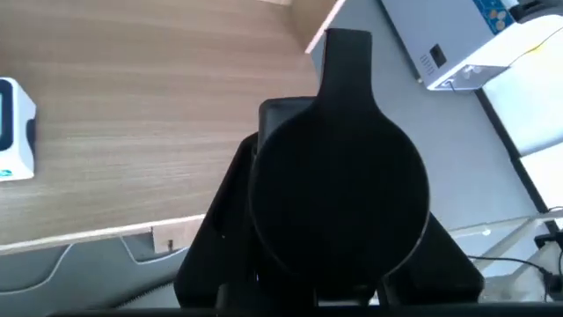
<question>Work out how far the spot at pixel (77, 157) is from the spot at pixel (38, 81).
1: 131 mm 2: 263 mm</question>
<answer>1</answer>
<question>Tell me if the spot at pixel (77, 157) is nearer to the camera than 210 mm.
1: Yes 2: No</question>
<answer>2</answer>
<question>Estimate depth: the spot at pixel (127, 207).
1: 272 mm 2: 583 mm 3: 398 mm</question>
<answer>3</answer>
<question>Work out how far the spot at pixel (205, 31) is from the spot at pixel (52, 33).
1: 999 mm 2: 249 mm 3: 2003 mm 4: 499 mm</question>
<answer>2</answer>
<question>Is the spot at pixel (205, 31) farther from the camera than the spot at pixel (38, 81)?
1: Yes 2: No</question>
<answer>1</answer>
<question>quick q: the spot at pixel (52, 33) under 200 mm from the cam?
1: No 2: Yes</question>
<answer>1</answer>
